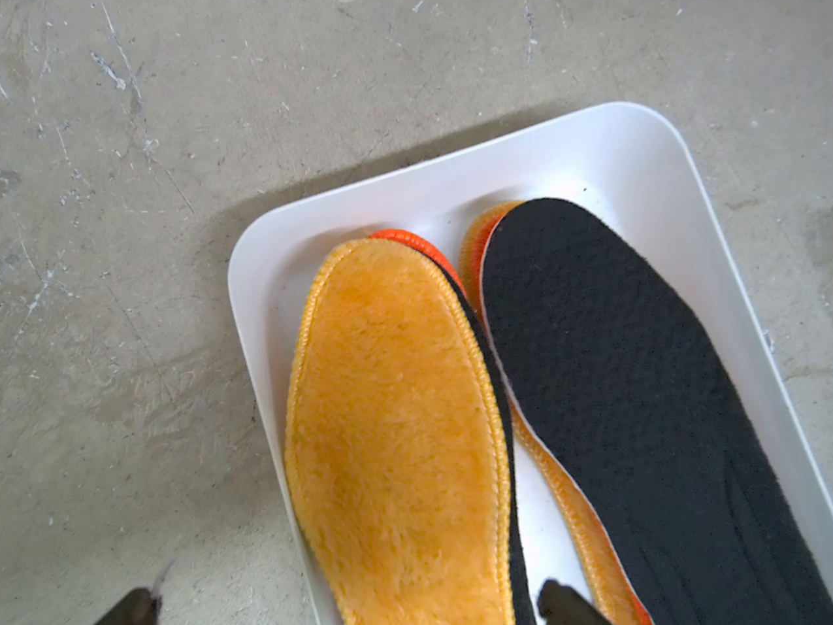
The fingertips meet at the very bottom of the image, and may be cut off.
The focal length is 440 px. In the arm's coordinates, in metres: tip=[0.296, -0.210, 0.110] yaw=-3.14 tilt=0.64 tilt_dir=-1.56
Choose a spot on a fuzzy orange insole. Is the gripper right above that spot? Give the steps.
Fuzzy orange insole: pixel (394, 451)
Where the gripper would land: (358, 550)
Error right in the image: about 0.013 m
Error up in the image: about 0.032 m
Image right, in the arm's axes = (cos(yaw), sin(yaw)) = (cos(-3.14), sin(-3.14)) = (-1.000, -0.002)
Image up, in the arm's axes = (-sin(yaw), cos(yaw)) = (0.002, -1.000)
Move = error right * image right + error up * image up = 0.013 * (-1.000, -0.002) + 0.032 * (0.002, -1.000) = (-0.013, -0.032) m
Goal = tip + move = (0.296, -0.210) + (-0.013, -0.032) = (0.283, -0.242) m
Distance to move = sqrt((-0.013)^2 + (-0.032)^2) = 0.035 m
Lined up (within 0.02 m)? 0.035 >= 0.02, so no
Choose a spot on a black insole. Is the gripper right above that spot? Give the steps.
Black insole: pixel (625, 394)
Where the gripper would land: (358, 550)
Error right in the image: about 0.105 m
Error up in the image: about 0.053 m
Image right, in the arm's axes = (cos(yaw), sin(yaw)) = (cos(-3.14), sin(-3.14)) = (-1.000, -0.002)
Image up, in the arm's axes = (-sin(yaw), cos(yaw)) = (0.002, -1.000)
Move = error right * image right + error up * image up = 0.105 * (-1.000, -0.002) + 0.053 * (0.002, -1.000) = (-0.105, -0.053) m
Goal = tip + move = (0.296, -0.210) + (-0.105, -0.053) = (0.191, -0.263) m
Distance to move = sqrt((-0.105)^2 + (-0.053)^2) = 0.118 m
Lined up (within 0.02 m)? 0.118 >= 0.02, so no
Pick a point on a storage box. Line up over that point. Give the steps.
Storage box: pixel (607, 157)
Where the gripper would land: (358, 550)
Error right in the image: about 0.113 m
Error up in the image: about 0.156 m
Image right, in the arm's axes = (cos(yaw), sin(yaw)) = (cos(-3.14), sin(-3.14)) = (-1.000, -0.002)
Image up, in the arm's axes = (-sin(yaw), cos(yaw)) = (0.002, -1.000)
Move = error right * image right + error up * image up = 0.113 * (-1.000, -0.002) + 0.156 * (0.002, -1.000) = (-0.113, -0.156) m
Goal = tip + move = (0.296, -0.210) + (-0.113, -0.156) = (0.183, -0.366) m
Distance to move = sqrt((-0.113)^2 + (-0.156)^2) = 0.193 m
Lined up to begin with (within 0.02 m)? 0.193 >= 0.02, so no
